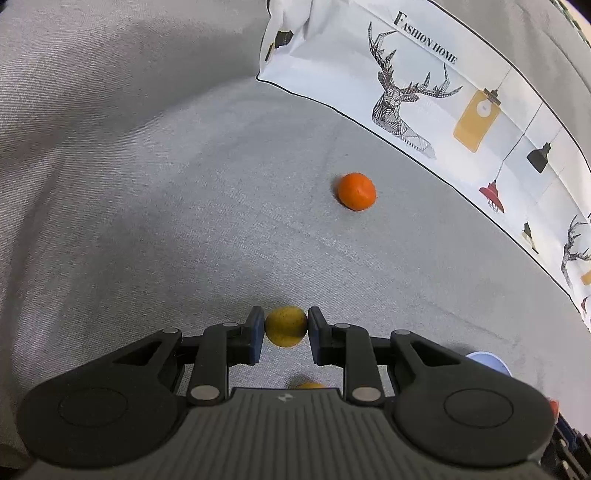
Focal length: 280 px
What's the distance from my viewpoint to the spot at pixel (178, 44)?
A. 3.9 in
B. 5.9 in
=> B
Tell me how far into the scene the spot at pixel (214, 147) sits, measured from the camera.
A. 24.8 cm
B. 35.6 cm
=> A
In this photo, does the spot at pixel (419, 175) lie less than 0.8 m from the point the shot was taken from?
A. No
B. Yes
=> B
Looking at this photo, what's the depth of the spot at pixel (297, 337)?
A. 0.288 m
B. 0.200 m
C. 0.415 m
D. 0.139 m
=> D
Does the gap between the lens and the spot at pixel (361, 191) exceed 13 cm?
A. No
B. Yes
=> B
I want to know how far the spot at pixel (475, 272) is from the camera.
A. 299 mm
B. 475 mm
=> A
